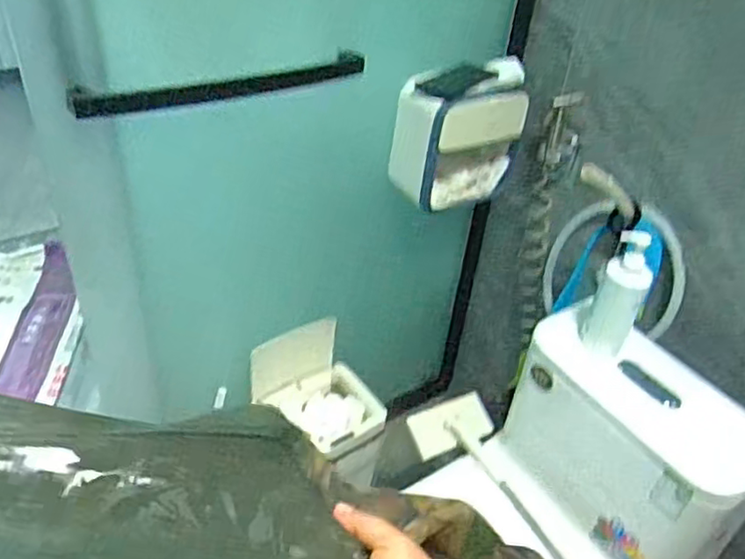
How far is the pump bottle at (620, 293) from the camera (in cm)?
101.0
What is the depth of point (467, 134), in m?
1.192
